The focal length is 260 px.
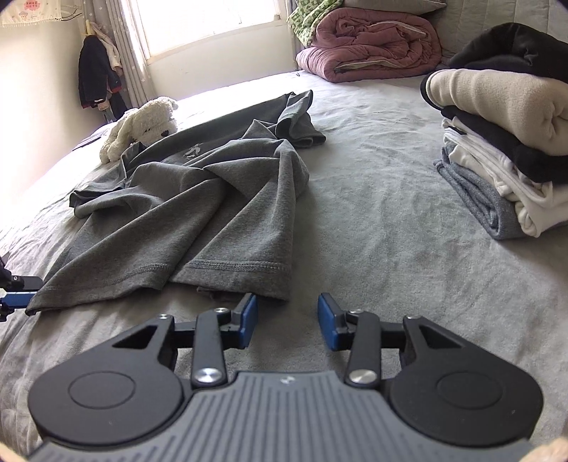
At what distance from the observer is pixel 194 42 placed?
6.263ft

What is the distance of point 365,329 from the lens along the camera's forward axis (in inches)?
3.24

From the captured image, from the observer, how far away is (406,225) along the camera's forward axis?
196 mm

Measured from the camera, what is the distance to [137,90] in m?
1.985

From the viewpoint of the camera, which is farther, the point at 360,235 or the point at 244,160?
the point at 244,160

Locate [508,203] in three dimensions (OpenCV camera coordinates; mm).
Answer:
(182, -27, 157)

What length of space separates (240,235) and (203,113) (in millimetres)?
718

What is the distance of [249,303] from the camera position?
0.118m

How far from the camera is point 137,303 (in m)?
0.184

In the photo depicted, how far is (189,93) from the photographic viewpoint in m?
2.213

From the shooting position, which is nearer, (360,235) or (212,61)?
(360,235)

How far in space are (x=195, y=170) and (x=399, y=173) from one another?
220 mm

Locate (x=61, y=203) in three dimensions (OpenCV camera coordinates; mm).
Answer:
(-528, -77, 451)

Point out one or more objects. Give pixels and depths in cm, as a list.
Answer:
- bed cover [391,249]: 18.3 cm
- rolled pink quilt [369,46]: 74.4 cm
- white plush dog [142,124]: 53.7 cm

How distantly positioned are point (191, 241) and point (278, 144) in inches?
4.93

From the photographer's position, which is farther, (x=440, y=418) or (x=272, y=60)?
(x=272, y=60)

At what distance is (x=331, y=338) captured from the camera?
9.6 cm

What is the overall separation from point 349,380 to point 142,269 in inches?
7.53
